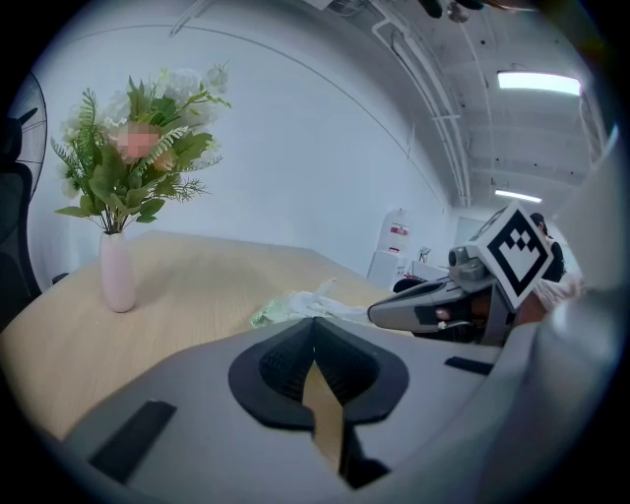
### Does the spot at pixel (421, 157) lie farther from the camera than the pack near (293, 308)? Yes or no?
yes

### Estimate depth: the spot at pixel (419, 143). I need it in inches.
66.3 inches from the camera.

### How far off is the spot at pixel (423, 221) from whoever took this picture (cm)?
Approximately 221.2 centimeters.

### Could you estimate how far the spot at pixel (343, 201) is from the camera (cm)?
About 115.9 centimeters.

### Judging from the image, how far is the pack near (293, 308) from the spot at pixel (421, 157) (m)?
Looks like 2.759 meters.

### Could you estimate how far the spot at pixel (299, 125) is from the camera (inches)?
The depth is 31.9 inches.

